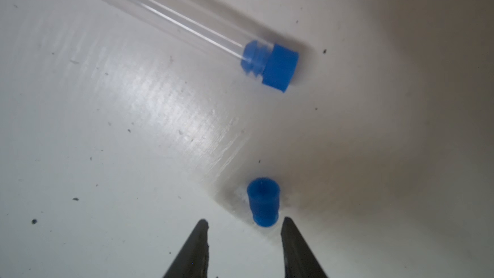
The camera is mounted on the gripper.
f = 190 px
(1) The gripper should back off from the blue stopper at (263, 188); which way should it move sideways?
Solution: left
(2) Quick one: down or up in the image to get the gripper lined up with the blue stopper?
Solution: up
